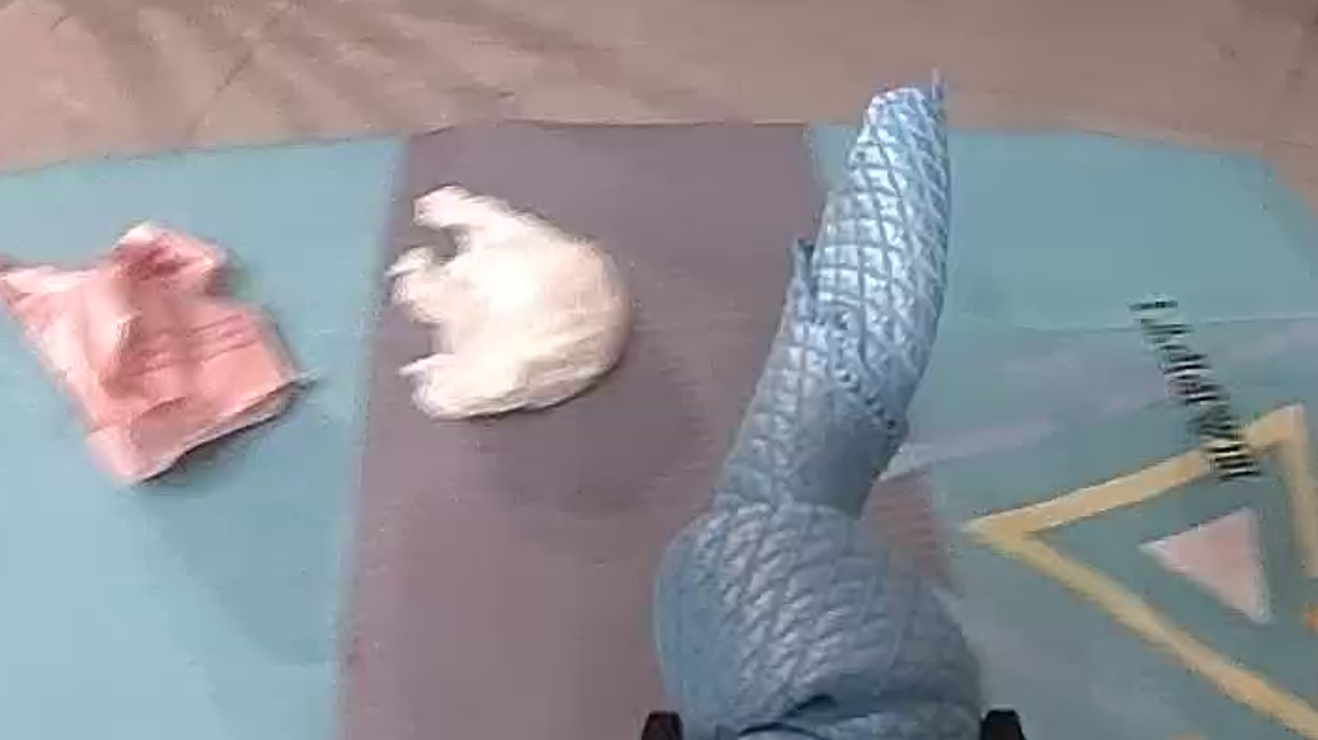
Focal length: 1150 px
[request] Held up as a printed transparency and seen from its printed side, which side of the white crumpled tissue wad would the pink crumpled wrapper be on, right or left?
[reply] left
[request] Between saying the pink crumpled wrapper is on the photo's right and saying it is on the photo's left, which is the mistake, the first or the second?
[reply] the first
